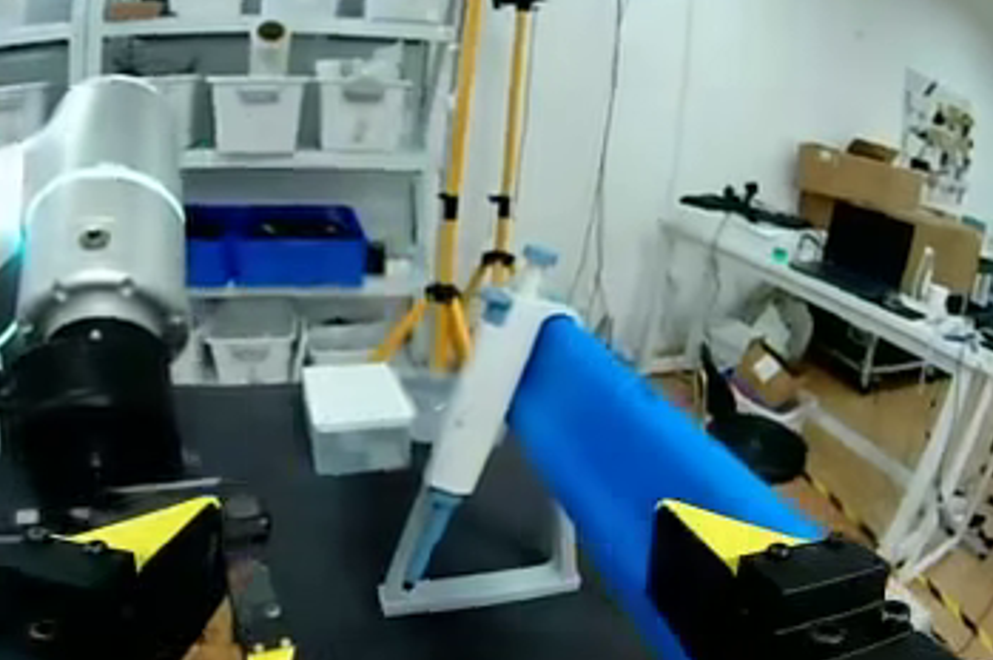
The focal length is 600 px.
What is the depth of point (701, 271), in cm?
286.9
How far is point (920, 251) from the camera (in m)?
1.525
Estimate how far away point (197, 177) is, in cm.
222.1
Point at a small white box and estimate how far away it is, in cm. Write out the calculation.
Location: (357, 408)
Edges: (307, 422), (412, 416)
Size in pixels = √((412 - 307)² + (422 - 416)²) = 105 px
Physical size ≈ 10.6 cm
Distance from the camera = focal length × physical size / size in pixels = 600 × 10.6 / 105 = 60.6 cm
